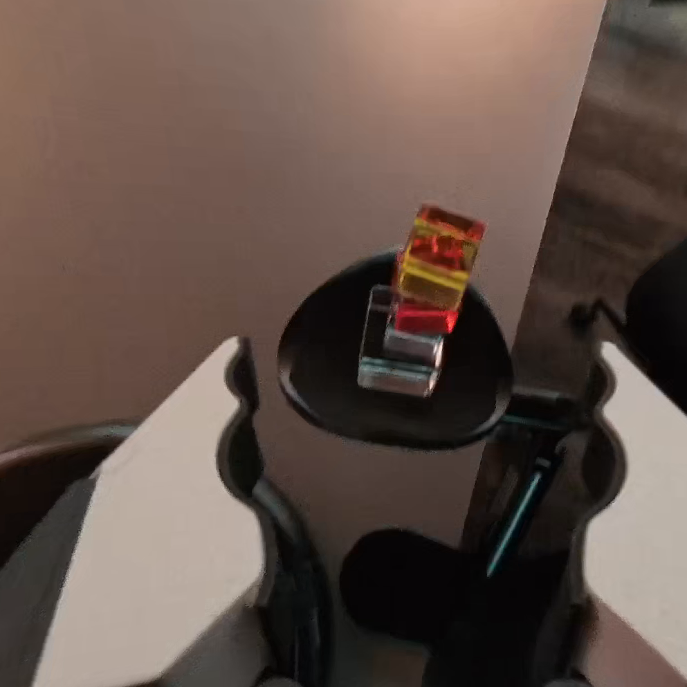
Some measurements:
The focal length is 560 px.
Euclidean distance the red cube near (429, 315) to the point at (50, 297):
27.5 cm
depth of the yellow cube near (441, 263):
21.0 cm
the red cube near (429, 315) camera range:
22.5 cm
